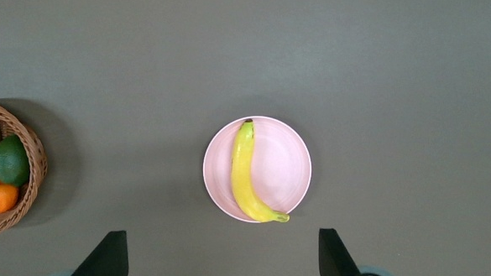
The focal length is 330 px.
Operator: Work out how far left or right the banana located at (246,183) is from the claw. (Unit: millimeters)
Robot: Right by 19 millimeters
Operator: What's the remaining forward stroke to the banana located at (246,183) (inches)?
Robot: 16.5 inches
